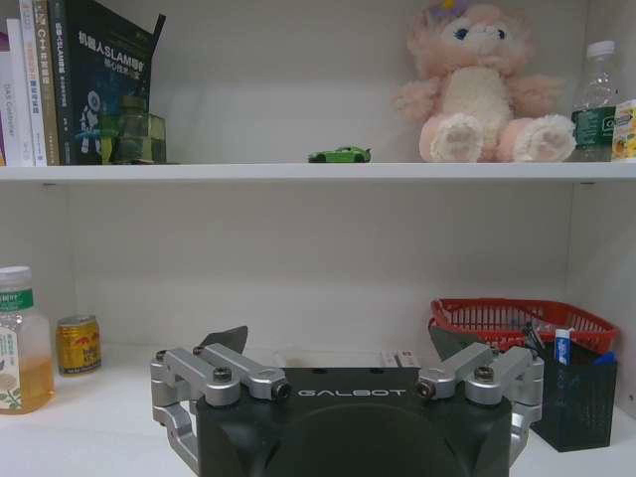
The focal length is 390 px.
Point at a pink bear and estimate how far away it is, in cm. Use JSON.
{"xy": [471, 93], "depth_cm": 55.8}
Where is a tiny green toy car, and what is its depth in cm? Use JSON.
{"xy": [348, 154], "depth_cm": 50.3}
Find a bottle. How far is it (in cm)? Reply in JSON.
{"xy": [25, 332], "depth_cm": 54.1}
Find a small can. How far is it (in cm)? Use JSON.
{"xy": [78, 332], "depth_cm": 65.5}
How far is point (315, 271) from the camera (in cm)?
74.9
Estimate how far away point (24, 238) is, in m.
0.671
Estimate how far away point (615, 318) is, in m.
0.577
